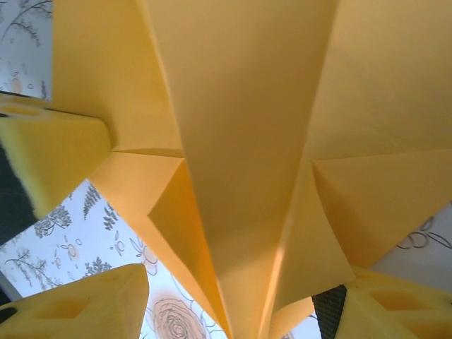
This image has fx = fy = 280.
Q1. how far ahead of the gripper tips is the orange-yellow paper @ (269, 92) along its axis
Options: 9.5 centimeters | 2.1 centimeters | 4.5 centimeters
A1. 2.1 centimeters

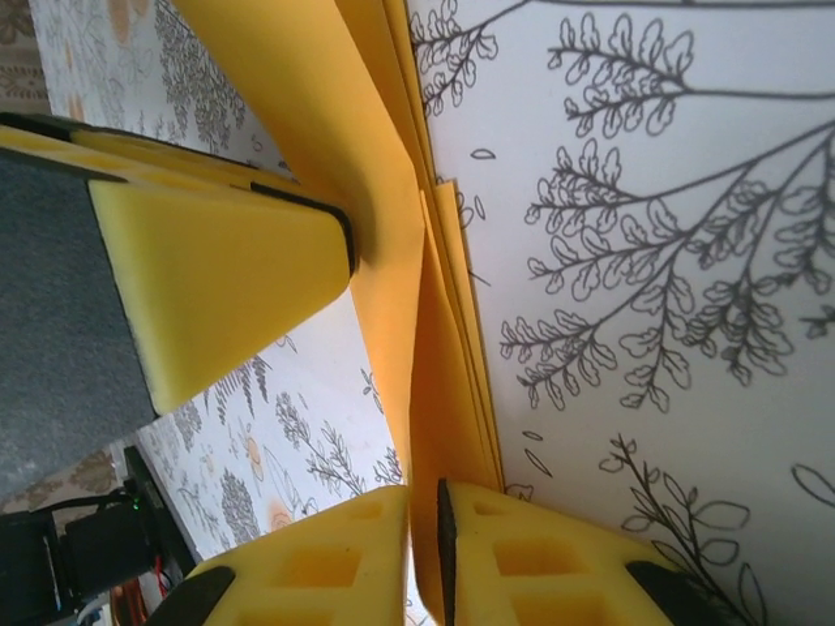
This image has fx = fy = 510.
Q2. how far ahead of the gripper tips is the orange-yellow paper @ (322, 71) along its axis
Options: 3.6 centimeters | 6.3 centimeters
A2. 3.6 centimeters

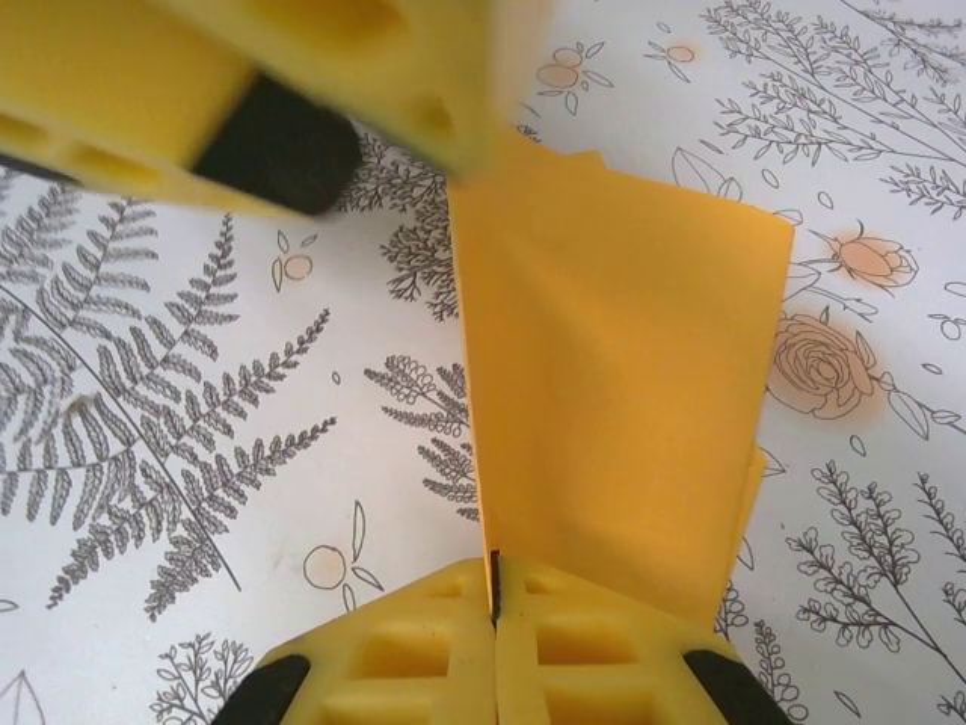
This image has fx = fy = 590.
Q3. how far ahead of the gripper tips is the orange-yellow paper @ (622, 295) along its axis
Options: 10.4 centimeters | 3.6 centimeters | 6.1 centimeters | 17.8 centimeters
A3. 6.1 centimeters

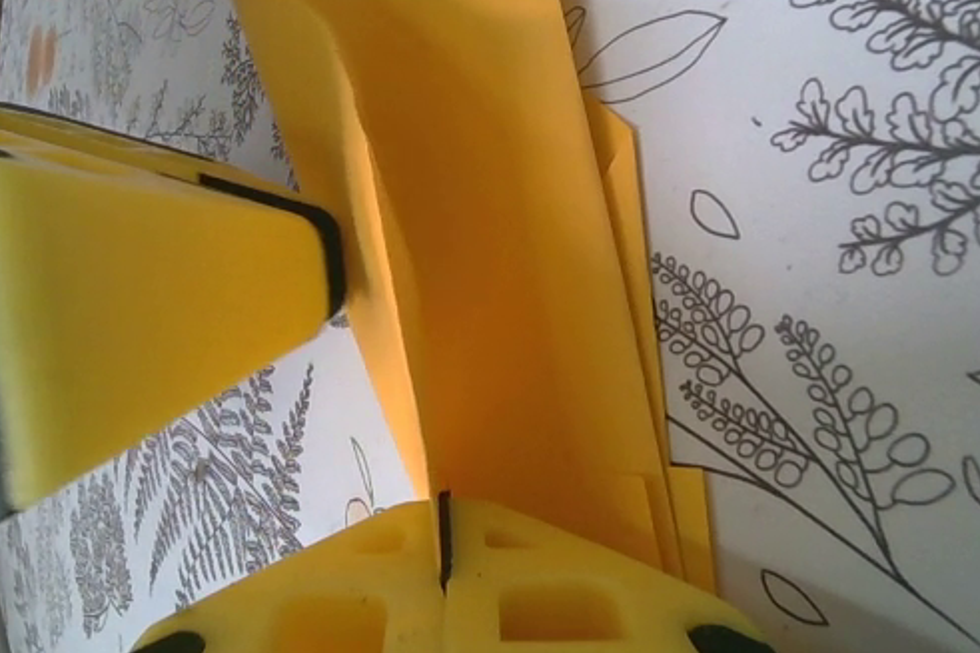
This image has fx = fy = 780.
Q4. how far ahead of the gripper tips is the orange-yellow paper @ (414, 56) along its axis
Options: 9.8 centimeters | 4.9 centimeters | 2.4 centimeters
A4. 4.9 centimeters

